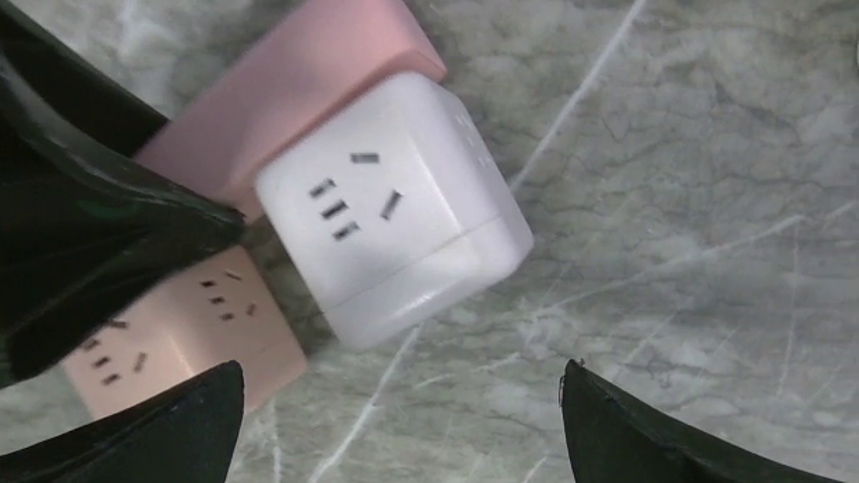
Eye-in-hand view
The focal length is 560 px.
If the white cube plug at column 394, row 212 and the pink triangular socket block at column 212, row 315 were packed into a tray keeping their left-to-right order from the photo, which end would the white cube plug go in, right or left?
right

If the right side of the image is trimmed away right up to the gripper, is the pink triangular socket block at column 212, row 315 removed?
no

